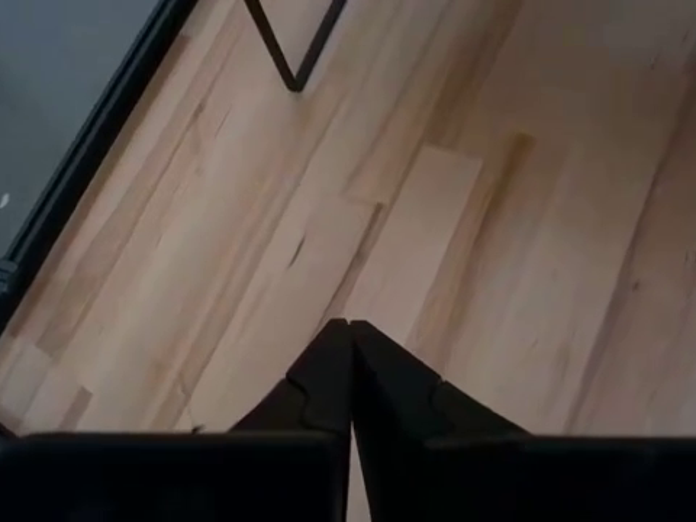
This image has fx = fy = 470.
Q1. I'm checking: the surface at (x=598, y=64) further than 20 cm from the camera? Answer in JSON.
A1. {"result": true}

Q2. How far is the surface at (x=142, y=196) from where the picture was taken (cm)? Answer in JSON.
A2. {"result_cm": 37.0}

Q3. What is the distance between the camera and the surface at (x=215, y=337) (cm)? Answer in JSON.
A3. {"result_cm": 31.7}

Q4. Estimate how far from the lens the surface at (x=405, y=408) is. (Unit: cm) Answer in JSON.
A4. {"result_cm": 6.7}

Q5. The surface at (x=57, y=396) is how far from the camera (cm)? Answer in JSON.
A5. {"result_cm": 32.5}

Q6. Please report the distance between the lens and the surface at (x=36, y=286). (Unit: cm) Answer in JSON.
A6. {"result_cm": 36.2}

Q7. The surface at (x=36, y=286) and the surface at (x=598, y=64): distance (cm)? Answer in JSON.
A7. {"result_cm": 44.3}

